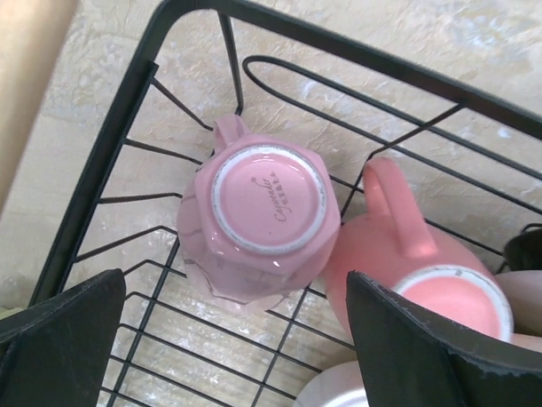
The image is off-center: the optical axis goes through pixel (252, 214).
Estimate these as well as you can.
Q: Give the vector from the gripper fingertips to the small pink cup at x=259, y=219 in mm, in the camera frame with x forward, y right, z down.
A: (9, 10, -22)
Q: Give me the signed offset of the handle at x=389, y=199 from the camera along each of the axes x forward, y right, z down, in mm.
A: (194, 70, -8)
